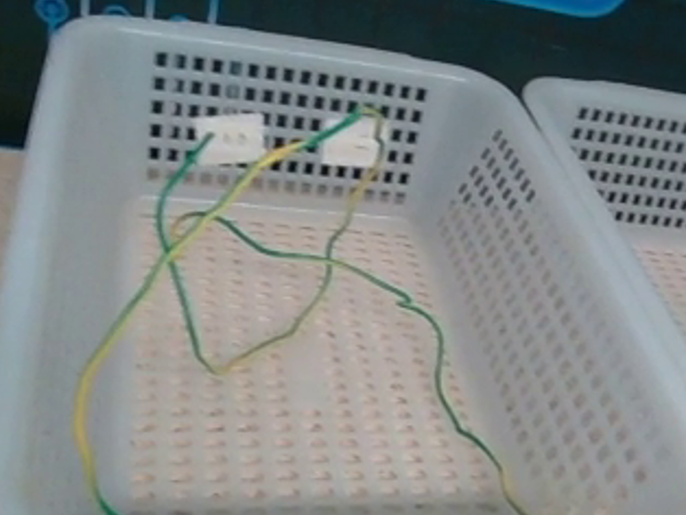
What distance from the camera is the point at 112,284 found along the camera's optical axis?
45.4 cm

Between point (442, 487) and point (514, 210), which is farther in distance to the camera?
point (514, 210)

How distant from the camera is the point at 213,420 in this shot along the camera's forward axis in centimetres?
40.7

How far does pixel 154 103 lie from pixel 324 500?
25.4cm

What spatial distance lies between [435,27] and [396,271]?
16.2 centimetres

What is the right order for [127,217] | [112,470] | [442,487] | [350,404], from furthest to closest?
[127,217]
[350,404]
[442,487]
[112,470]

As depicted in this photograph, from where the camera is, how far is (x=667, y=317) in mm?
375

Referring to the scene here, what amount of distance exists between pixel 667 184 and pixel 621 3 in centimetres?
13.3

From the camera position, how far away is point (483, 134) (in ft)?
1.715

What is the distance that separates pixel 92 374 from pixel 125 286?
85mm

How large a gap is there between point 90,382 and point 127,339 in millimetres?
55

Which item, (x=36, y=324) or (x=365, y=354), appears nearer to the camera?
(x=36, y=324)

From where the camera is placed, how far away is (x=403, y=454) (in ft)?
1.351

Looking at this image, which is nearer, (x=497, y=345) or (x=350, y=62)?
(x=497, y=345)

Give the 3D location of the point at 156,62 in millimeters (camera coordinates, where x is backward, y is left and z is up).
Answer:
(-494, 104, 109)

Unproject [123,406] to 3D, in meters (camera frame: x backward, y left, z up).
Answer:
(-0.402, 0.102, -0.070)

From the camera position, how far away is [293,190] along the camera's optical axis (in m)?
0.545

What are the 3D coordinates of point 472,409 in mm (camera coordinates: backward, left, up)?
(-444, -69, -81)

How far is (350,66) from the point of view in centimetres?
51.6

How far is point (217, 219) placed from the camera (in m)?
0.528

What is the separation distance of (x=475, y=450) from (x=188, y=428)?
0.141 m

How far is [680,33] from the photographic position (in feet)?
1.883

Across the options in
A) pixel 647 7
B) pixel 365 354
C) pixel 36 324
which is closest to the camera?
pixel 36 324
